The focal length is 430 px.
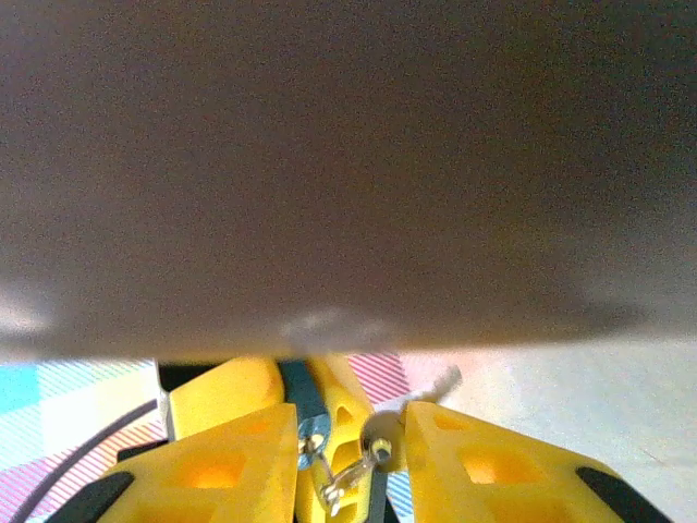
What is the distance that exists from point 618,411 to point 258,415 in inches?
5.11

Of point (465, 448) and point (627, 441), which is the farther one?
point (627, 441)

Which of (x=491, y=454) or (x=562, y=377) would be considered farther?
(x=562, y=377)

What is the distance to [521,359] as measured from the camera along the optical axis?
8.36 inches

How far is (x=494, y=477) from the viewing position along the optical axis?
7.3cm

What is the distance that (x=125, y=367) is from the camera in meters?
0.746

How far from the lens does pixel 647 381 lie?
0.418 feet

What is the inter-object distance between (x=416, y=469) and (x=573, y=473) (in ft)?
0.090

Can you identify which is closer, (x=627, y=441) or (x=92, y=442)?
(x=627, y=441)

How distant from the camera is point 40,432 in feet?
2.353

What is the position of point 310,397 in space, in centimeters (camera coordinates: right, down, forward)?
(-0.8, 3.4, 10.7)

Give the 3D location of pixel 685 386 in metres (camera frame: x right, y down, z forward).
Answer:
(0.092, 0.033, 0.114)

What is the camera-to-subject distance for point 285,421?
81 millimetres

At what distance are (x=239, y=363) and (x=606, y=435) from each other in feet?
0.453

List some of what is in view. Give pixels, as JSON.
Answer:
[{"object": "key", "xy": [376, 449]}]

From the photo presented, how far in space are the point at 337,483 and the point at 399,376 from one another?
62.0cm

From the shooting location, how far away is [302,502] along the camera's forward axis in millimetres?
124

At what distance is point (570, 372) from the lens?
0.170m
